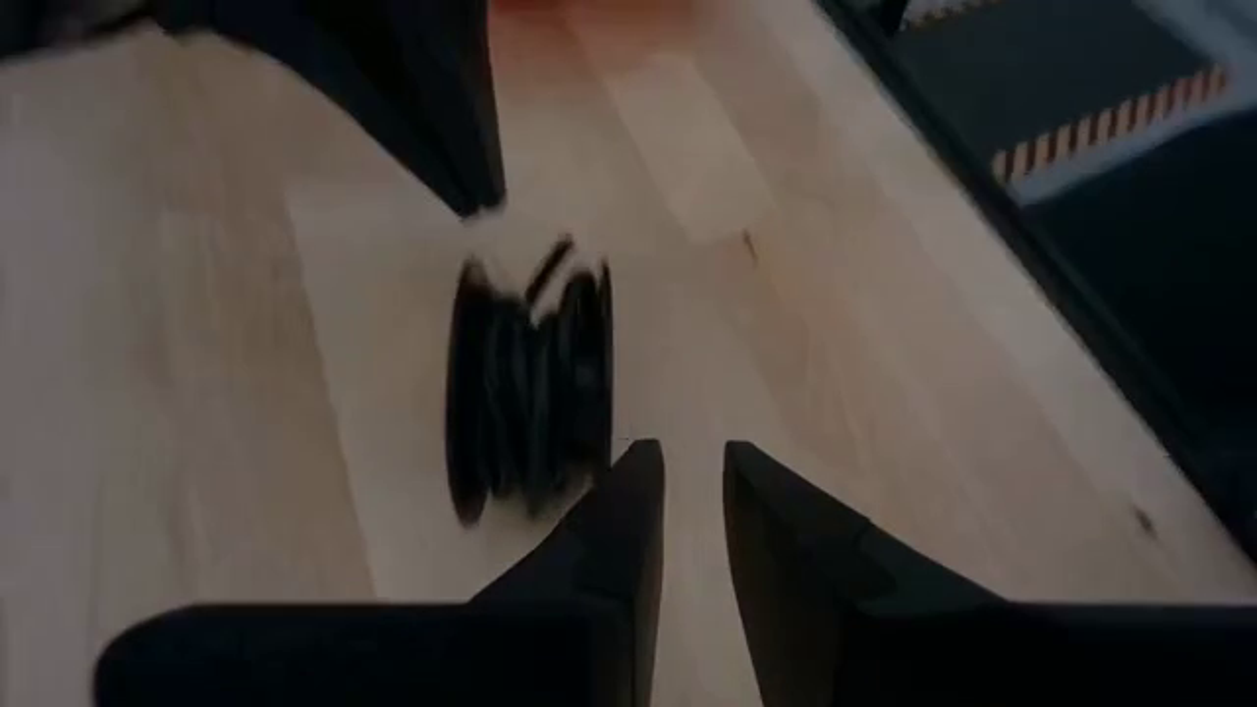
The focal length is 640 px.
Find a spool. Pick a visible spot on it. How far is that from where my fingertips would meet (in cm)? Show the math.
Where the fingertips would meet: at (691, 470), depth: about 11.0 cm
Spool: at (525, 393), depth: about 13.7 cm
Ahead = object depth - fingertip depth = 13.7 - 11.0 = 2.7 cm
Right of the fingertips: about -3.3 cm
Down from the fingertips: about -1.2 cm
Straight-line distance = sqrt(ahead^2 + right^2 + down^2) = sqrt(2.7^2 + (-3.3)^2 + (-1.2)^2) = 4.4 cm
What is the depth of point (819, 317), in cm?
22.1
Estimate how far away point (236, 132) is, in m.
0.237
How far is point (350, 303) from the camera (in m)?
0.209
